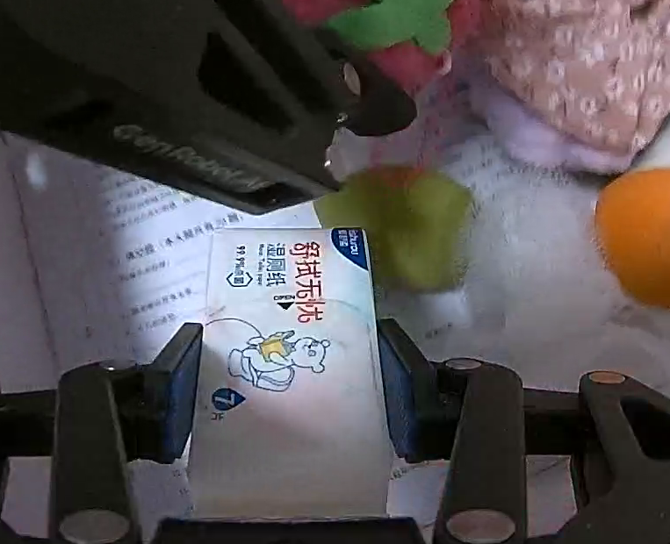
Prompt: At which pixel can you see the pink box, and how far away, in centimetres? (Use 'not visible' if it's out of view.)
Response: not visible

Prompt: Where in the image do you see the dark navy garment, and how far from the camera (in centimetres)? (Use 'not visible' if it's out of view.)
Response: not visible

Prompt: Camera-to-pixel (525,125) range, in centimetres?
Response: 19.4 cm.

